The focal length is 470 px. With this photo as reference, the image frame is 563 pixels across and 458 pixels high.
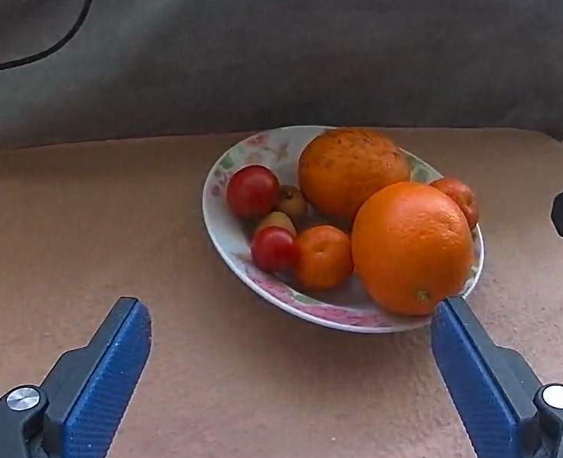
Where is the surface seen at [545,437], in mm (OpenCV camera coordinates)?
(47, 39, 70)

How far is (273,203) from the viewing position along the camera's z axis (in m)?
0.280

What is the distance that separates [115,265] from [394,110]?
10.14 inches

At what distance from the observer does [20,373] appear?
20.2cm

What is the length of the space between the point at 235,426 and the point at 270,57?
22.7cm

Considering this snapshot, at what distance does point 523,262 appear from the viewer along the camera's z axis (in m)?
0.316

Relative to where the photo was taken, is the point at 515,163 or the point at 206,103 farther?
the point at 515,163

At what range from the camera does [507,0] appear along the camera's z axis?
322 millimetres

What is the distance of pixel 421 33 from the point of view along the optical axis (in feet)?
1.068

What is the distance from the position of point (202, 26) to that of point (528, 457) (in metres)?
0.273

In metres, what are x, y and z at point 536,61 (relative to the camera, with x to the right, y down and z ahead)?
(0.246, -0.155, 0.378)

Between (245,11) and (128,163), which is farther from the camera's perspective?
(128,163)

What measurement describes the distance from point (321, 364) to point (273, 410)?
3.7 centimetres

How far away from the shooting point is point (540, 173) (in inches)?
15.85

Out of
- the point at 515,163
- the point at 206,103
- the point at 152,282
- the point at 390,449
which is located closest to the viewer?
the point at 390,449

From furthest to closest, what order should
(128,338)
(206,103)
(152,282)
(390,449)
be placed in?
(206,103)
(152,282)
(390,449)
(128,338)

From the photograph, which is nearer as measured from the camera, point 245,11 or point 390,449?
point 390,449

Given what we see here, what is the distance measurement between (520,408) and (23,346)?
228mm

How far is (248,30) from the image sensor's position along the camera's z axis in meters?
0.278

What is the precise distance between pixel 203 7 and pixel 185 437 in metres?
0.238

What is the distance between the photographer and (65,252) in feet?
0.853

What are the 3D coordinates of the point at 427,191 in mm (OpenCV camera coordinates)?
(75, -19, 233)

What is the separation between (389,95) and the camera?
364mm
